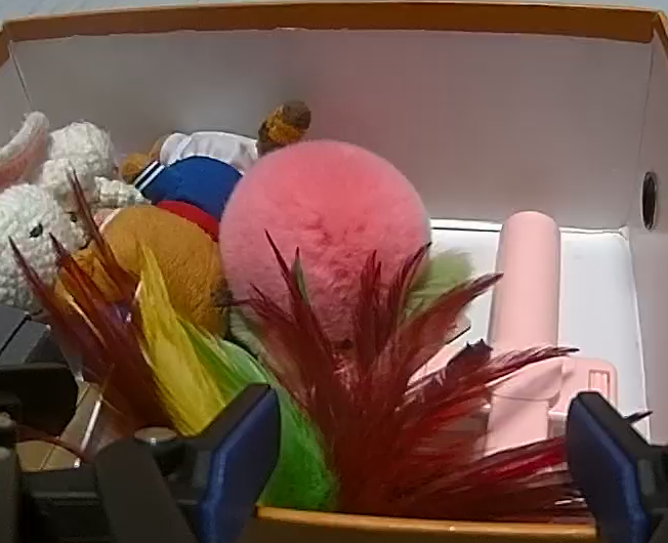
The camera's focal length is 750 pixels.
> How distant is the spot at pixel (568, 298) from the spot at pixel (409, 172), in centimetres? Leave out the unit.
8.9
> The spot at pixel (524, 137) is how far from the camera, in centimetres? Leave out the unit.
31.4
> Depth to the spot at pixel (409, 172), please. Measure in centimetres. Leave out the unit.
34.0
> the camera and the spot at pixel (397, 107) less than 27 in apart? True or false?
True.
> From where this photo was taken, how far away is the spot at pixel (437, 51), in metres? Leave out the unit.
0.294
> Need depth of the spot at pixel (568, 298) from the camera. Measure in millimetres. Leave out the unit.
316
